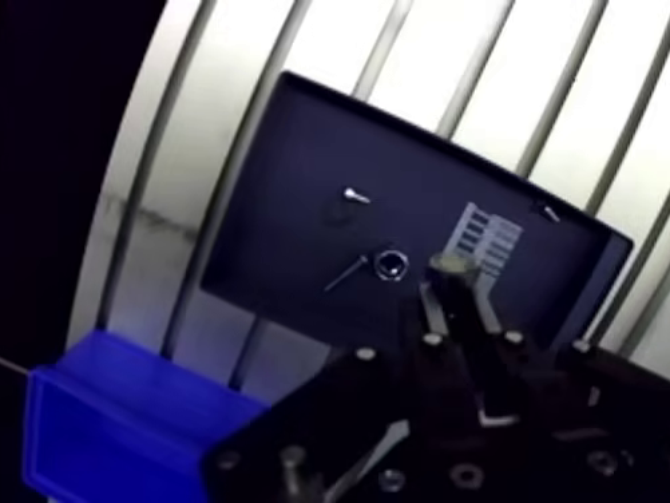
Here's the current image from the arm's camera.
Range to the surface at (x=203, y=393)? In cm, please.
30.6
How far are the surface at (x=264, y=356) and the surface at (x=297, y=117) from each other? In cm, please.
14.7
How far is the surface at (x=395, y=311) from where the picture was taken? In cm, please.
29.3
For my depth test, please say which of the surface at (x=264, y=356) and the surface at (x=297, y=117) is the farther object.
surface at (x=264, y=356)
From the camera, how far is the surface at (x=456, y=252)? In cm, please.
28.1
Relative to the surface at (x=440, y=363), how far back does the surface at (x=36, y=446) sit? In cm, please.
14.5
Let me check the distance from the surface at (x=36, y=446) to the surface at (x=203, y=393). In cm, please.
12.0
